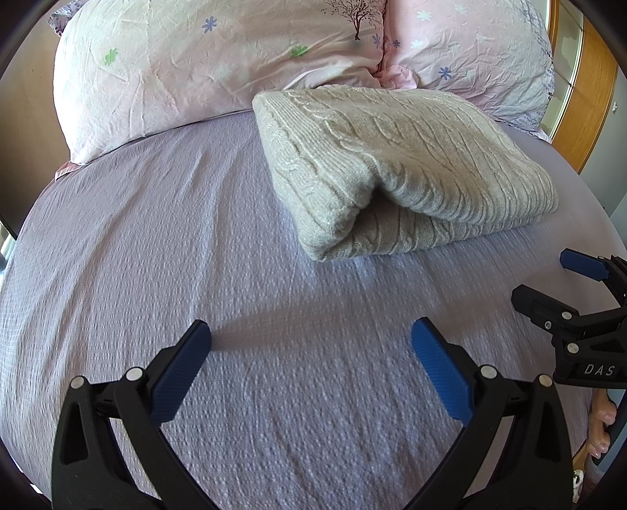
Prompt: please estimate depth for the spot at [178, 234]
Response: The depth is 5.5 in.

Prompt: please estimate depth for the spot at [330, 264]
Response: The depth is 5.1 in.

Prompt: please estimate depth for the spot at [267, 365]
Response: The depth is 3.9 in.

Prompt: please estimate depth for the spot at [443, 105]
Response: The depth is 6.7 in.

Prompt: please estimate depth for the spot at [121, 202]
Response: The depth is 6.4 in.

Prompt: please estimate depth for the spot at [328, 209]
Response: The depth is 3.5 in.

